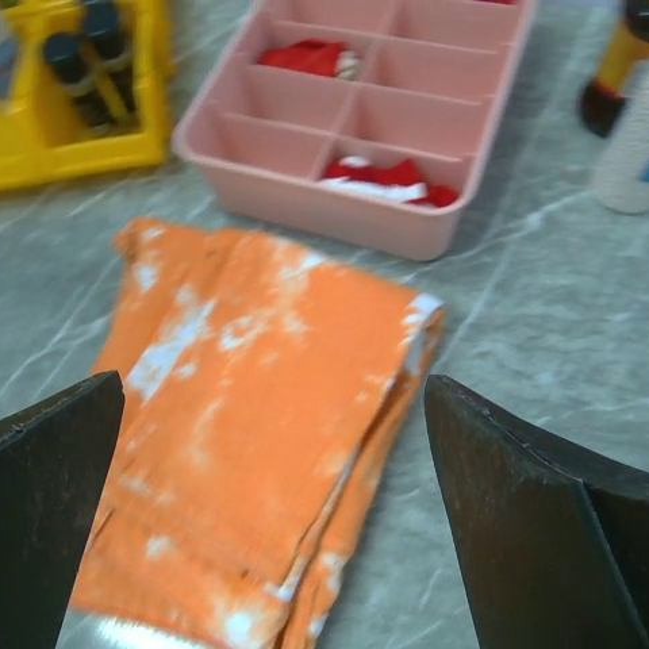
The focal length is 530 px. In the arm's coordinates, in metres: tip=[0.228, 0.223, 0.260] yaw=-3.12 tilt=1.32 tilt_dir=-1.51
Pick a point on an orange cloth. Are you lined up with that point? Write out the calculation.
Orange cloth: pixel (271, 361)
Going straight down, the gripper lands at: (341, 492)
Gap right in the picture ~ -0.049 m
Gap up in the picture ~ 0.094 m
Picture right, in the arm's axes = (cos(yaw), sin(yaw)) = (cos(-3.12), sin(-3.12)) = (-1.000, -0.022)
Picture up, in the arm's axes = (-sin(yaw), cos(yaw)) = (0.022, -1.000)
Move = gap right * picture right + gap up * picture up = -0.049 * (-1.000, -0.022) + 0.094 * (0.022, -1.000) = (0.051, -0.093) m
Target = tip + move = (0.228, 0.223) + (0.051, -0.093) = (0.279, 0.130) m
Distance to move = sqrt(0.051**2 + (-0.093)**2) = 0.106 m
Lined up (within 0.02 m)? 0.106 >= 0.02, so no
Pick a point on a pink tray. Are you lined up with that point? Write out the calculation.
Pink tray: pixel (261, 131)
Going straight down, the gripper lands at: (341, 492)
Gap right in the picture ~ -0.055 m
Gap up in the picture ~ 0.293 m
Picture right, in the arm's axes = (cos(yaw), sin(yaw)) = (cos(-3.12), sin(-3.12)) = (-1.000, -0.022)
Picture up, in the arm's axes = (-sin(yaw), cos(yaw)) = (0.022, -1.000)
Move = gap right * picture right + gap up * picture up = -0.055 * (-1.000, -0.022) + 0.293 * (0.022, -1.000) = (0.061, -0.292) m
Target = tip + move = (0.228, 0.223) + (0.061, -0.292) = (0.289, -0.069) m
Distance to move = sqrt(0.061**2 + (-0.292)**2) = 0.298 m
Lined up (within 0.02 m)? 0.298 >= 0.02, so no
